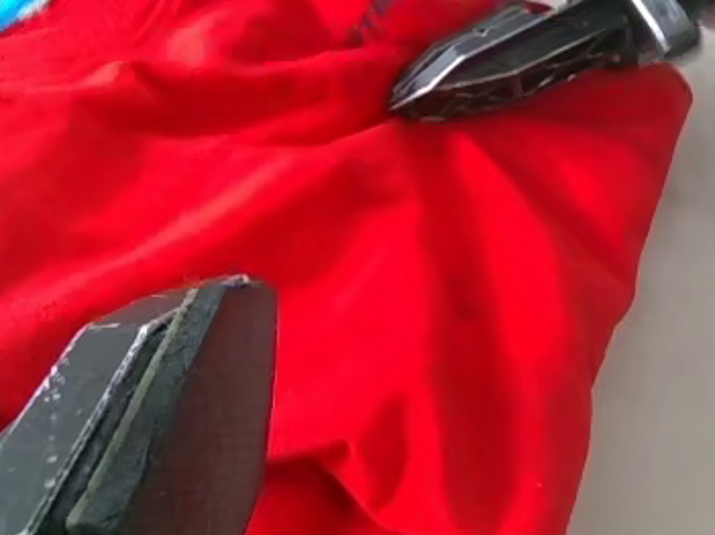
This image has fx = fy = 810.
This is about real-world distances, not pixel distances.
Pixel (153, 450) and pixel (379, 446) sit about 0.088 m from each other.
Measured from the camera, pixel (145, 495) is 0.063 m away.
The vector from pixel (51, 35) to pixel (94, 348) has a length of 0.170 m.
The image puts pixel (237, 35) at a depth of 0.220 m.
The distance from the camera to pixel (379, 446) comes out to 0.148 m.
